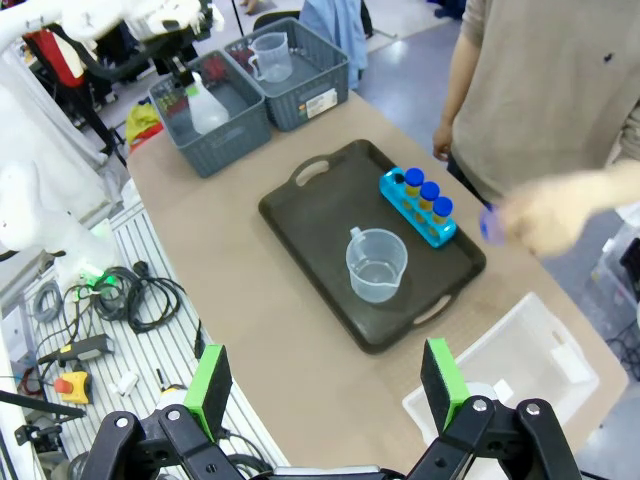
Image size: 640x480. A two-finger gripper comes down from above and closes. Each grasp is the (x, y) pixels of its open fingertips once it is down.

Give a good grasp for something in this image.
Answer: [[346, 282], [400, 294]]

